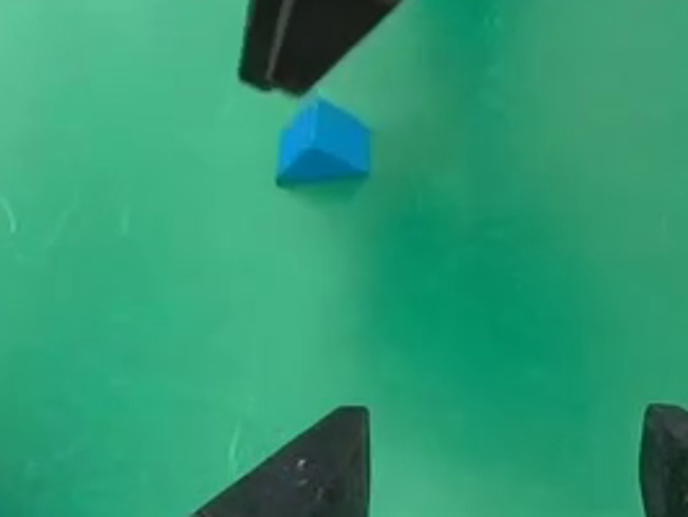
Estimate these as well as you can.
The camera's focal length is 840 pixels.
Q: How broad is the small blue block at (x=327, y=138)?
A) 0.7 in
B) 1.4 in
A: B
